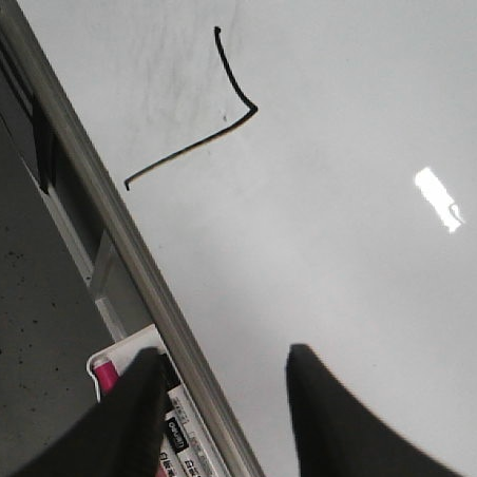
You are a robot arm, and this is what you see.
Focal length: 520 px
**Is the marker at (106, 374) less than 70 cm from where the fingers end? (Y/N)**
Y.

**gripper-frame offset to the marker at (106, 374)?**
10.3 cm left, 18.8 cm down, 27.5 cm forward.

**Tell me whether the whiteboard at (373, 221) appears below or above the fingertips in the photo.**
Above.

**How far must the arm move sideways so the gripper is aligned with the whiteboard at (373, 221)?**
7.2 cm right.

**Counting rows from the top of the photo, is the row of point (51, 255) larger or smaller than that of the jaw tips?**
Smaller.

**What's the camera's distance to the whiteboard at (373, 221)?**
25.9 cm.

